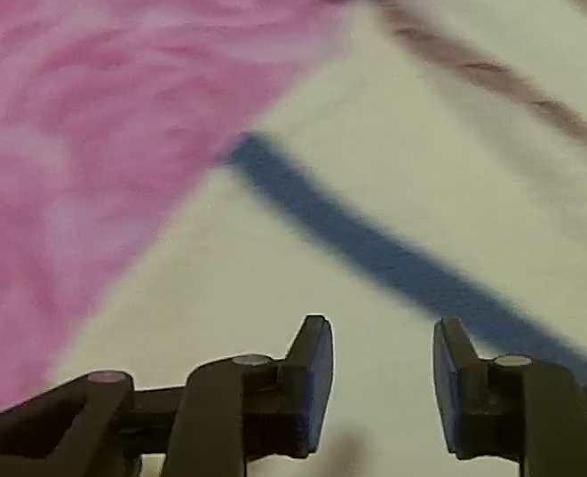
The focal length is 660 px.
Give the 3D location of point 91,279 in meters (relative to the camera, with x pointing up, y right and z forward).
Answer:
(-0.015, -0.070, 0.224)

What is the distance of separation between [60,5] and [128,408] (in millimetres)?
234

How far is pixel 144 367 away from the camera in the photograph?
208mm

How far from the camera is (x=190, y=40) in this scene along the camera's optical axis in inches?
10.94

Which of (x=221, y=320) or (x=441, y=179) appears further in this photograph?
(x=441, y=179)

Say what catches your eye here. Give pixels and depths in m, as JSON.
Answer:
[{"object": "cream garment", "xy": [576, 137], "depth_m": 0.288}]

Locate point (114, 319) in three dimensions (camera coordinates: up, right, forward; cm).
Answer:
(-2.7, -6.1, 21.7)

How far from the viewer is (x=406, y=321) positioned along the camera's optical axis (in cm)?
22.8

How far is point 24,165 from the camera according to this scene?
0.237 m

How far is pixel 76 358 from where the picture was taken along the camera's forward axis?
210mm

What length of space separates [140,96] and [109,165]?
0.113ft

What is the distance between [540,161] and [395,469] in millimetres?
152

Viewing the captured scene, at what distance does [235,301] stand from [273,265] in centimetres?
1.9

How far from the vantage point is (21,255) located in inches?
8.77

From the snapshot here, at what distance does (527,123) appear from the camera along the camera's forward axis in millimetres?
286

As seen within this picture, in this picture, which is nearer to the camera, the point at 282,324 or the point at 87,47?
the point at 282,324

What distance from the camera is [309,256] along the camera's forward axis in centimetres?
23.5
